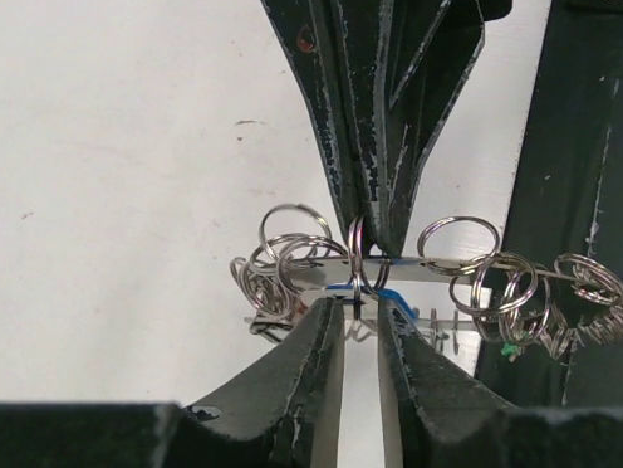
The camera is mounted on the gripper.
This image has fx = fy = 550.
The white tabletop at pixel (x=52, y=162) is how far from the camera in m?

0.515 metres

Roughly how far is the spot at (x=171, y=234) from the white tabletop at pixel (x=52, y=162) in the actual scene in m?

0.144 metres

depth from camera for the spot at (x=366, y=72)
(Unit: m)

0.123 metres

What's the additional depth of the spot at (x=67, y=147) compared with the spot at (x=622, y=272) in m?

0.153 metres

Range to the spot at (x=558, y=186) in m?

0.388 metres

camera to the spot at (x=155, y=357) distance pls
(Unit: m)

0.437 metres

